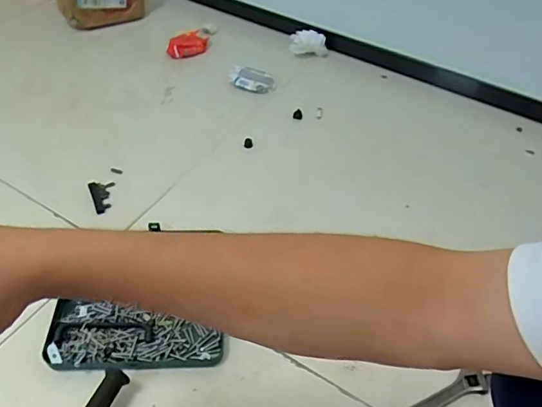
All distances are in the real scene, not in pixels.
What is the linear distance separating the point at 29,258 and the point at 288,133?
82.0 centimetres

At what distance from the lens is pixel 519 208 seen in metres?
0.96

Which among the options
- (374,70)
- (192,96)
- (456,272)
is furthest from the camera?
(374,70)

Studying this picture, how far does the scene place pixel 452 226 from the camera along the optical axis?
96.2 centimetres

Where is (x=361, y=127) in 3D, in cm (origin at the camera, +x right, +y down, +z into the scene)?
(21.3, -17.8, 112.2)

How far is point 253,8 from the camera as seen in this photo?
1.25 m

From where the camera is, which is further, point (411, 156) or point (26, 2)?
point (26, 2)

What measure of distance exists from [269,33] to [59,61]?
528 millimetres

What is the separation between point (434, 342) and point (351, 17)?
0.91 meters

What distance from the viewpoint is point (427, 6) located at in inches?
33.62

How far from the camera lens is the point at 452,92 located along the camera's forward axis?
1.11 m

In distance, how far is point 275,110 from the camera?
106.0cm

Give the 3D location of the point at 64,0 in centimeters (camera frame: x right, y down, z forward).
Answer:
(-49.1, -48.0, 113.0)

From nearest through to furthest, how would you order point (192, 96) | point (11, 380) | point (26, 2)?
point (11, 380)
point (192, 96)
point (26, 2)

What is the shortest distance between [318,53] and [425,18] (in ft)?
1.09

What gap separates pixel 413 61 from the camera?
3.750 ft

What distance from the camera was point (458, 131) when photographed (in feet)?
3.71

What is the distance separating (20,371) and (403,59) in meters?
1.02

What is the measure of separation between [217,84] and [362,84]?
367 millimetres

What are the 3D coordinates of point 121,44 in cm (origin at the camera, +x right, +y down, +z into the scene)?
(-34.9, -37.0, 111.0)

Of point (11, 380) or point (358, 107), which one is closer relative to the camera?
point (11, 380)

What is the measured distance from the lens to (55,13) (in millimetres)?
1191

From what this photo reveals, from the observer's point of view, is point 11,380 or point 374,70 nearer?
point 11,380
